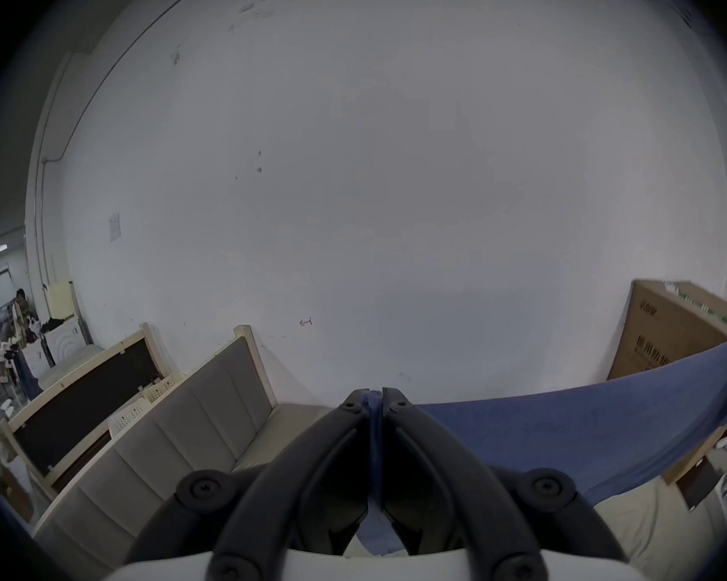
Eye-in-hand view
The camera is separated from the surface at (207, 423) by 58 cm.
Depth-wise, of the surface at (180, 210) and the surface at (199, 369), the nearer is the surface at (199, 369).
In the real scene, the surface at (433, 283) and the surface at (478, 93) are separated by 61 cm, point to point.
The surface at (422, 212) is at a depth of 64 cm.
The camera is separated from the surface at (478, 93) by 49 cm.
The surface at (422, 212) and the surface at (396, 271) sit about 19 cm from each other.
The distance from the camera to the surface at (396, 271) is 71 cm.
